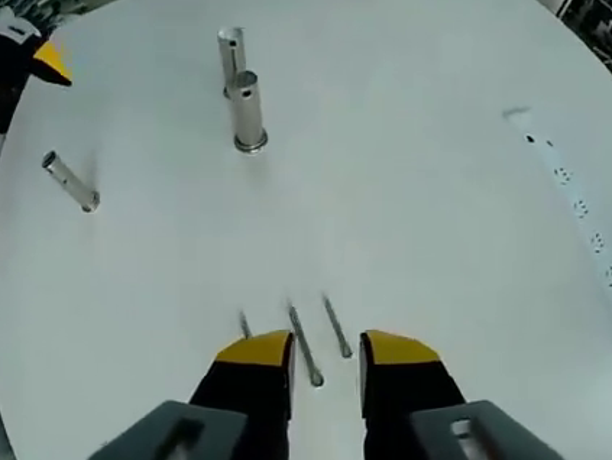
Tell me the distance from the viewpoint to the surface at column 314, row 318. In centimetres, please. Answer in JSON.
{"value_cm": 18.2}

From where this photo was taken, how far away is the cotter pins at pixel column 304, row 362? In centimetres, please. Answer in JSON.
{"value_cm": 17.2}

Given the surface at column 261, row 15 and the surface at column 417, row 297, return the one farther from the camera. Answer in JSON.
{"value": "surface at column 261, row 15"}

Please give distance of the surface at column 261, row 15 from the cotter pins at pixel column 304, row 362. In centimetres, please. Answer in JSON.
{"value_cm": 37.0}

From where the camera is, is the surface at column 200, row 44 the more distant one compared to the surface at column 511, row 222? Answer in JSON.
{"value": true}

Find the depth of the surface at column 306, row 86. In centimetres, please. Answer in JSON.
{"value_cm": 25.6}

